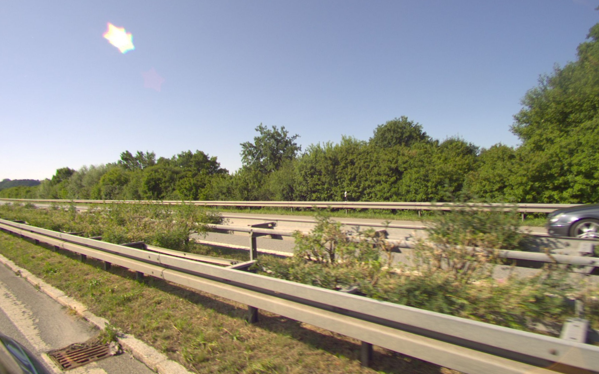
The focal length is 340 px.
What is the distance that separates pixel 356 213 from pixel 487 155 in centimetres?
748

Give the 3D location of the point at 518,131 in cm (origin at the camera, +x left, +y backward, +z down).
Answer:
(-1194, -1869, -297)

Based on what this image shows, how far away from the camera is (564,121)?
17027 millimetres

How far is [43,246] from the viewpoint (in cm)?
927

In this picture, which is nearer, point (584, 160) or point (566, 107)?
point (584, 160)

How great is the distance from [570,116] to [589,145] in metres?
4.13

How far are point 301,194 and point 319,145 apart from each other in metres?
4.55

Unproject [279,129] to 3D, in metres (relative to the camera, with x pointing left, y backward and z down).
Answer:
(2.67, -46.20, -7.51)

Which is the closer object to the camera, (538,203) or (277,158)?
(538,203)

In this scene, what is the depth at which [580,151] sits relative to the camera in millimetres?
13921

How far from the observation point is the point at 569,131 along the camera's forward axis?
15875 mm

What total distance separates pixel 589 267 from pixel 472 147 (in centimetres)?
3849

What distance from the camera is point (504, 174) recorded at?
1554 cm

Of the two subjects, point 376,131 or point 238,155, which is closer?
point 376,131

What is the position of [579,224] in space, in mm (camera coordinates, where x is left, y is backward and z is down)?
(-9308, -11351, 1222)

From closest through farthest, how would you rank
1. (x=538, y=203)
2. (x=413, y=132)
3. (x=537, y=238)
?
(x=537, y=238), (x=538, y=203), (x=413, y=132)

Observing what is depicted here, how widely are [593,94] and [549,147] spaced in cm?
262

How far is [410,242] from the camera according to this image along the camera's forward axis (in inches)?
140

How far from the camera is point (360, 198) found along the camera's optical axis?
20302 mm

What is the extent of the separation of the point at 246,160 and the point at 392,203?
101 ft

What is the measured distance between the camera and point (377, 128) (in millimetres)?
37947

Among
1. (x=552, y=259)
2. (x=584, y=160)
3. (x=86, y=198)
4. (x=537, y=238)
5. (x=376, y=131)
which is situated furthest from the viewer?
(x=86, y=198)

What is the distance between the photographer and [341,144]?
25.9 meters
